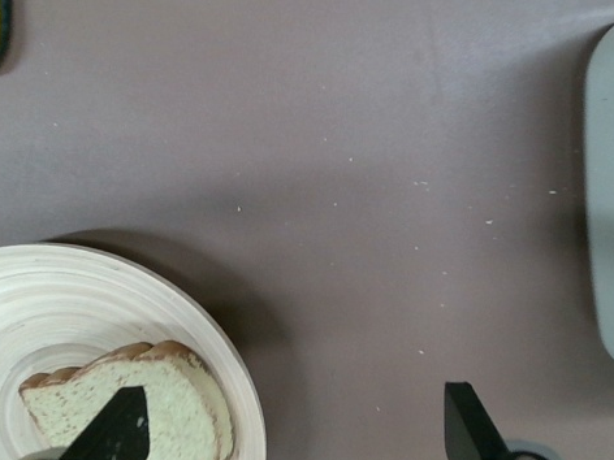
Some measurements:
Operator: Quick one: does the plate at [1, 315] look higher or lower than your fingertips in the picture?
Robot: higher
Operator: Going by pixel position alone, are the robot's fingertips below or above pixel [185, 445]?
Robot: above
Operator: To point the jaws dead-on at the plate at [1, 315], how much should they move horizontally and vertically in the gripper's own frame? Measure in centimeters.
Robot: 22.8 centimeters left; 4.1 centimeters down
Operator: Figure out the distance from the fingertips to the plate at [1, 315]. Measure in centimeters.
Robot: 30.7 centimeters
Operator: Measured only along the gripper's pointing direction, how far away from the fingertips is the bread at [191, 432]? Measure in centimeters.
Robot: 18.4 centimeters
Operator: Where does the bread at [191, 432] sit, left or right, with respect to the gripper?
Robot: left
